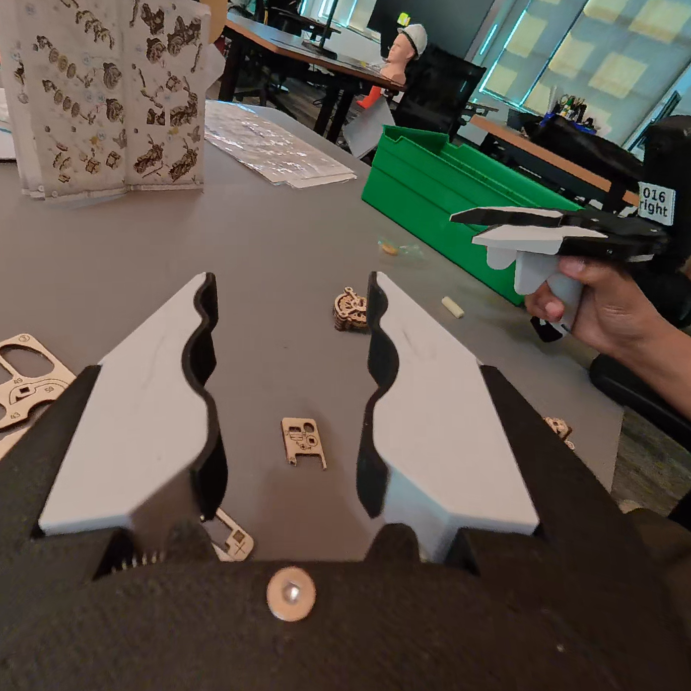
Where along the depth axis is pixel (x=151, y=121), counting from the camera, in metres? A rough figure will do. Its depth is about 0.34 m.
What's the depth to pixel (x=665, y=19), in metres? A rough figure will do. 5.18 m or so.
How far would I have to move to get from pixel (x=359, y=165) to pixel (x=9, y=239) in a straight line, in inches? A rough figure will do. Somewhere around 23 in.
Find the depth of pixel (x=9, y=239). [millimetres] Close to 248 mm.
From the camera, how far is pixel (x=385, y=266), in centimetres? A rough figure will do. Roughly 46 cm from the viewpoint.
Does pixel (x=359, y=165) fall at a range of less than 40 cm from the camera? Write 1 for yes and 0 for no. 0
